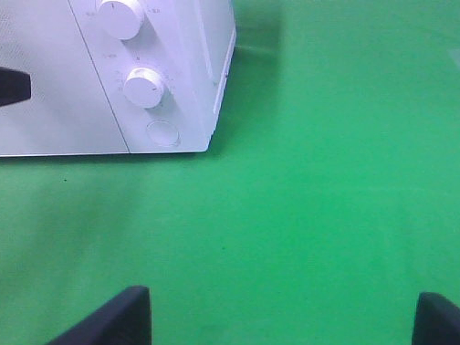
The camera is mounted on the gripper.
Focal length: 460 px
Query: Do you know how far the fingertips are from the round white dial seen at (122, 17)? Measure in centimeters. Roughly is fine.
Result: Approximately 36 cm
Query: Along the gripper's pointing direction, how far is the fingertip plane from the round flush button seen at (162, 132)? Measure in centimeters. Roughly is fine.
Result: Approximately 40 cm
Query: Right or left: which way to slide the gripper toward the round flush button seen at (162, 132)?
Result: Left
